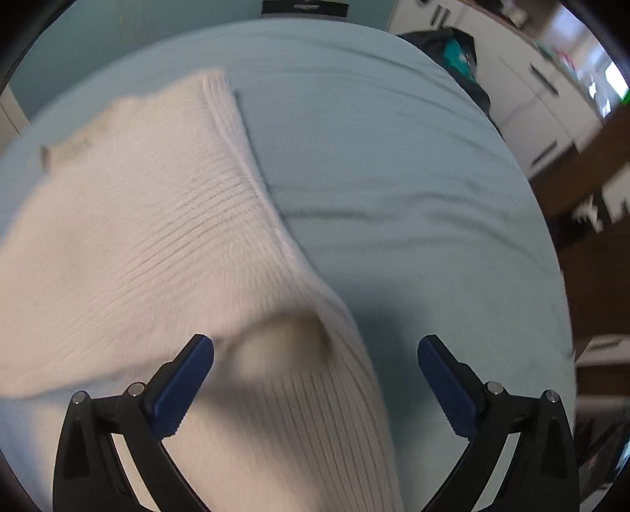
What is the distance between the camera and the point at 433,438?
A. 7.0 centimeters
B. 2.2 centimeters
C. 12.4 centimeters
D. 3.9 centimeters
C.

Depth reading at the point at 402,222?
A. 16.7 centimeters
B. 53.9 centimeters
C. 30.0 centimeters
A.

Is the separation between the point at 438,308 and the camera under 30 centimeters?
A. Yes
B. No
A.

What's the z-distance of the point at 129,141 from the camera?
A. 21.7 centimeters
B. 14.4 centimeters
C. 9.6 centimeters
B.

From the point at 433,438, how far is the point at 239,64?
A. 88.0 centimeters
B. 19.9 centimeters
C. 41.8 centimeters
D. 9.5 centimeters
C.

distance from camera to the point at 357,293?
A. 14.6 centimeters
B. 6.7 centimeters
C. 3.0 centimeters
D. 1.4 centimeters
A.

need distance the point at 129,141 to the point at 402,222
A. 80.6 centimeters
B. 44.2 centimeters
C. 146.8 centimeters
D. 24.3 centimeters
D.

